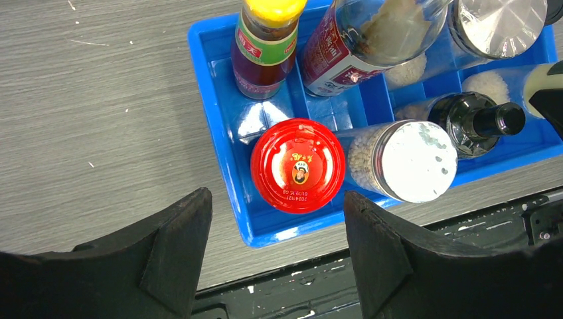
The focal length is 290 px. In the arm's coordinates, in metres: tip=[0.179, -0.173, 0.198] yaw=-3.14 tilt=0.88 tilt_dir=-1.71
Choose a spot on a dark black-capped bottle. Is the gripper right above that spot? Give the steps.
Dark black-capped bottle: at (475, 119)
Where the gripper would land: (266, 187)
Error right in the image ≈ 0.170 m
Error up in the image ≈ 0.051 m
Image right, in the arm's axes = (cos(yaw), sin(yaw)) = (cos(-3.14), sin(-3.14)) = (-1.000, -0.002)
Image up, in the arm's axes = (-sin(yaw), cos(yaw)) = (0.002, -1.000)
Move = error right × image right + error up × image up = 0.170 × (-1.000, -0.002) + 0.051 × (0.002, -1.000) = (-0.170, -0.051) m
Goal = tip + move = (0.179, -0.173) + (-0.170, -0.051) = (0.009, -0.224) m
Length of the move = √((-0.170)² + (-0.051)²) = 0.177 m
Lined up (within 0.02 m)? 0.177 ≥ 0.02, so no
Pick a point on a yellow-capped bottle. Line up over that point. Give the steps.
Yellow-capped bottle: at (264, 43)
Where the gripper would land: (266, 187)
Error right in the image ≈ -0.005 m
Error up in the image ≈ 0.086 m
Image right, in the arm's axes = (cos(yaw), sin(yaw)) = (cos(-3.14), sin(-3.14)) = (-1.000, -0.002)
Image up, in the arm's axes = (-sin(yaw), cos(yaw)) = (0.002, -1.000)
Move = error right × image right + error up × image up = -0.005 × (-1.000, -0.002) + 0.086 × (0.002, -1.000) = (0.005, -0.086) m
Goal = tip + move = (0.179, -0.173) + (0.005, -0.086) = (0.184, -0.259) m
Length of the move = √(0.005² + (-0.086)²) = 0.086 m
Lined up before moving (within 0.02 m)? 0.086 ≥ 0.02, so no
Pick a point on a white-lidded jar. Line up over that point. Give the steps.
White-lidded jar: at (402, 153)
Where the gripper would land: (266, 187)
Error right in the image ≈ 0.088 m
Error up in the image ≈ 0.023 m
Image right, in the arm's axes = (cos(yaw), sin(yaw)) = (cos(-3.14), sin(-3.14)) = (-1.000, -0.002)
Image up, in the arm's axes = (-sin(yaw), cos(yaw)) = (0.002, -1.000)
Move = error right × image right + error up × image up = 0.088 × (-1.000, -0.002) + 0.023 × (0.002, -1.000) = (-0.088, -0.023) m
Goal = tip + move = (0.179, -0.173) + (-0.088, -0.023) = (0.091, -0.196) m
Length of the move = √((-0.088)² + (-0.023)²) = 0.091 m
Lined up before moving (within 0.02 m)? 0.091 ≥ 0.02, so no
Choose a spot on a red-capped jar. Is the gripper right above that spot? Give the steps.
Red-capped jar: at (298, 161)
Where the gripper would land: (266, 187)
Error right in the image ≈ 0.021 m
Error up in the image ≈ 0.017 m
Image right, in the arm's axes = (cos(yaw), sin(yaw)) = (cos(-3.14), sin(-3.14)) = (-1.000, -0.002)
Image up, in the arm's axes = (-sin(yaw), cos(yaw)) = (0.002, -1.000)
Move = error right × image right + error up × image up = 0.021 × (-1.000, -0.002) + 0.017 × (0.002, -1.000) = (-0.021, -0.017) m
Goal = tip + move = (0.179, -0.173) + (-0.021, -0.017) = (0.158, -0.190) m
Length of the move = √((-0.021)² + (-0.017)²) = 0.027 m
Lined up (within 0.02 m)? 0.027 ≥ 0.02, so no
